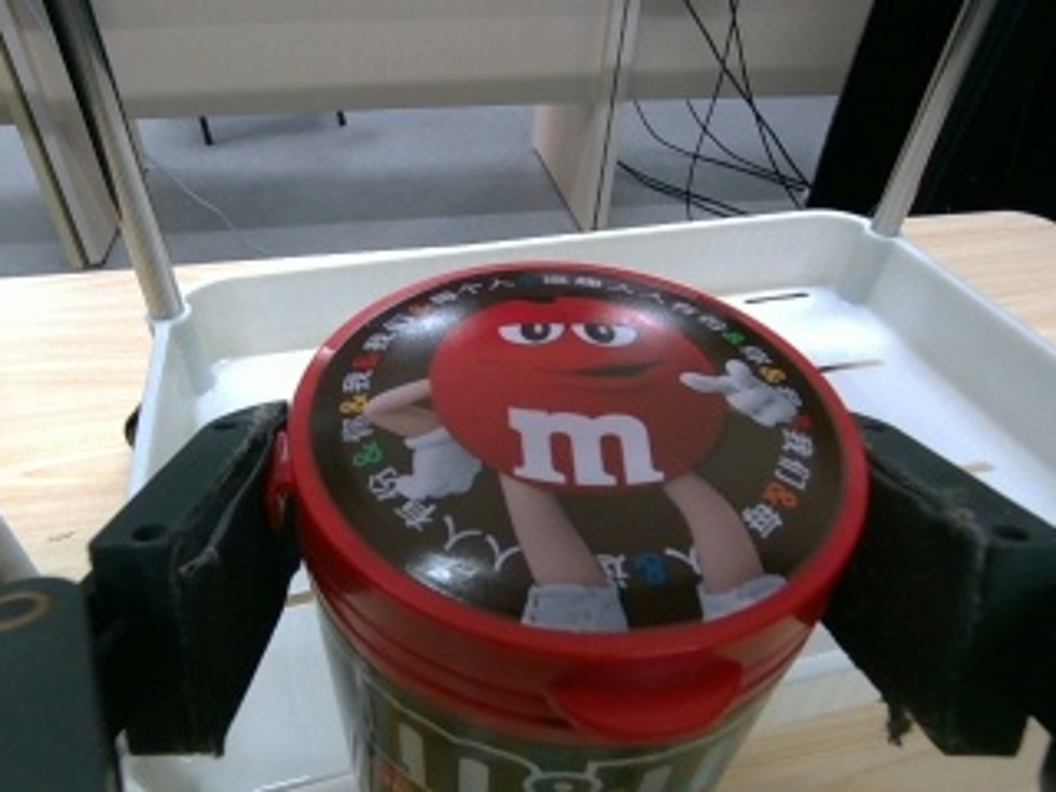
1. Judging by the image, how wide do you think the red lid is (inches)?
Just about 2.2 inches.
